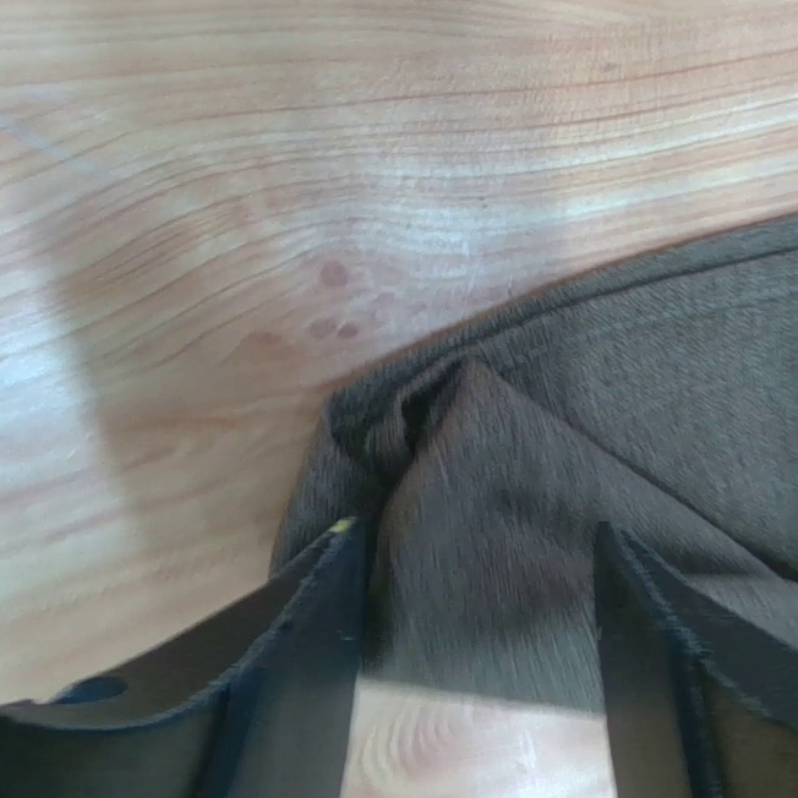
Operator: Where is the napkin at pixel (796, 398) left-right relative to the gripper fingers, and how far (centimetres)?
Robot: right 8.1
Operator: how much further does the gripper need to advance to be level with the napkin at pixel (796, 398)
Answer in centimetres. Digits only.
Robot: 6.1
